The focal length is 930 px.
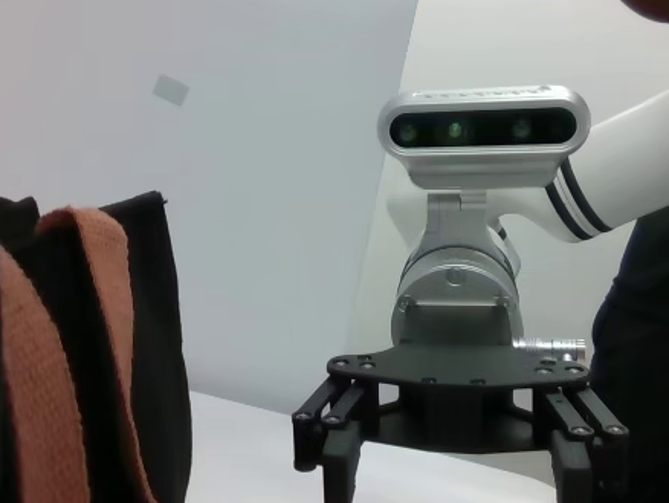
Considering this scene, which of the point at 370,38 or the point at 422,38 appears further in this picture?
the point at 422,38

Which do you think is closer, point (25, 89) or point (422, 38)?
point (25, 89)

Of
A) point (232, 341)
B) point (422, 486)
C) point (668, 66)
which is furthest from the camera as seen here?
point (668, 66)

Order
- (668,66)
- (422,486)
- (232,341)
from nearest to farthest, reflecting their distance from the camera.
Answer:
(422,486) → (232,341) → (668,66)

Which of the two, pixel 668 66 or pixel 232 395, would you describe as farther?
pixel 668 66

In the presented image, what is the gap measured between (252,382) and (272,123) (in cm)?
25.5

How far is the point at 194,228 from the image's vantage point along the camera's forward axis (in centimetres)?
90.2

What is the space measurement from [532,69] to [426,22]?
203 millimetres

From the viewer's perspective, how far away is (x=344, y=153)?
34.86 inches

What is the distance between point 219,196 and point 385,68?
0.200m

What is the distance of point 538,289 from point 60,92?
1.177 m

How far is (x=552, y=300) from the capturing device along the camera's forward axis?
1.838 meters

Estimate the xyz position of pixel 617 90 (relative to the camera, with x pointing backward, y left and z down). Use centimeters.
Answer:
(-166.2, -49.0, -28.0)

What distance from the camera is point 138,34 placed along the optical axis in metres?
0.879

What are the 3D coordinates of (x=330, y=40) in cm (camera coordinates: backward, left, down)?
(-87.3, 0.4, -19.9)

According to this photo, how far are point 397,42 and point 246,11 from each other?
0.145 metres

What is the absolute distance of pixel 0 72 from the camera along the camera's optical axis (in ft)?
2.936

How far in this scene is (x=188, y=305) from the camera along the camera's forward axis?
910mm

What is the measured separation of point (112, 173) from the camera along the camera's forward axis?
898mm

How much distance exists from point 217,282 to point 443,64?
0.906 m

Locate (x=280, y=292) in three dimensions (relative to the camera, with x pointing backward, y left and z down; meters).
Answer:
(-0.905, 0.053, 0.040)

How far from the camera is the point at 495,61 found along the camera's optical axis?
1.671 m

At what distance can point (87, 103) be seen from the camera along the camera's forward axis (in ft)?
2.923
